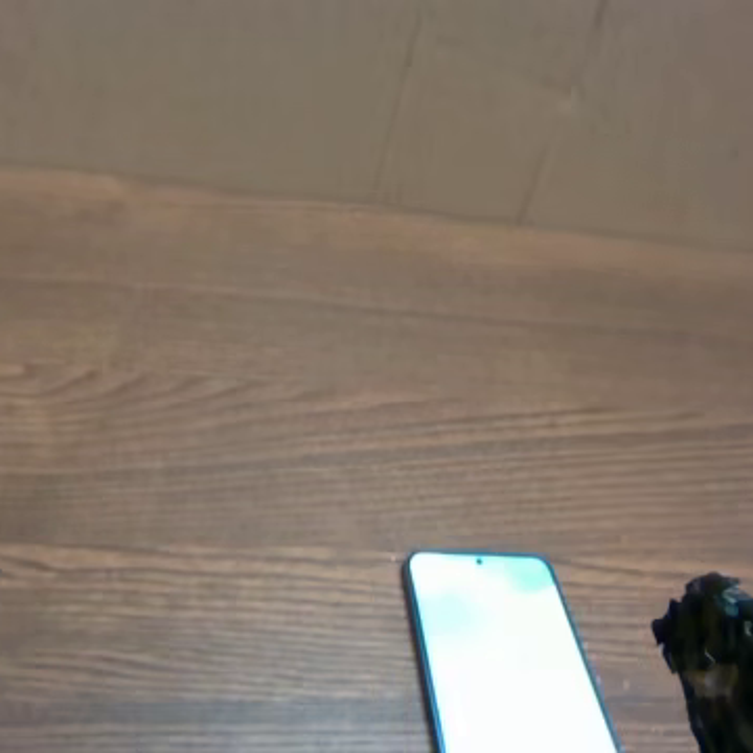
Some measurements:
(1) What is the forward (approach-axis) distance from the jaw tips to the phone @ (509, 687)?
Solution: 13.1 centimeters.
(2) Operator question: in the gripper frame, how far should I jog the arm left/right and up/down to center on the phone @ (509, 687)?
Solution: Move the gripper 8.8 centimeters to the right and 17.4 centimeters down.
